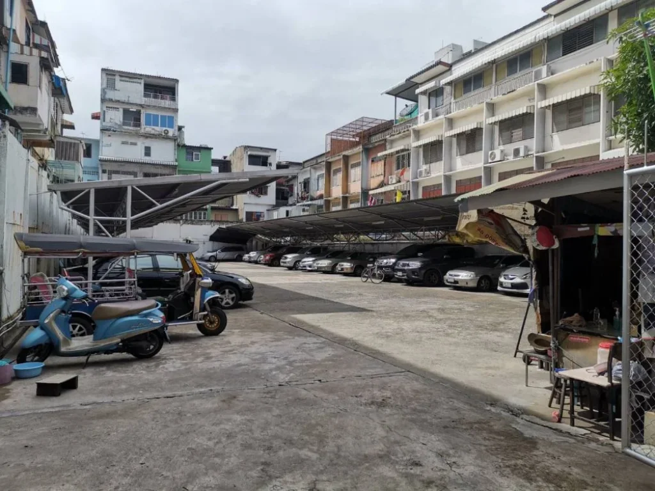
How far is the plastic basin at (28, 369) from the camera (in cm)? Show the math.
Edge pixels: (13, 369), (44, 366)
Physical size ≈ 36.3 cm
Apparent size = sqrt((44 - 13)^2 + (369 - 366)^2) = 31 px
Focal length ≈ 470 px
Distance from the camera = focal length * physical size / apparent size = 470 * 36.3 / 31 = 550.4 cm
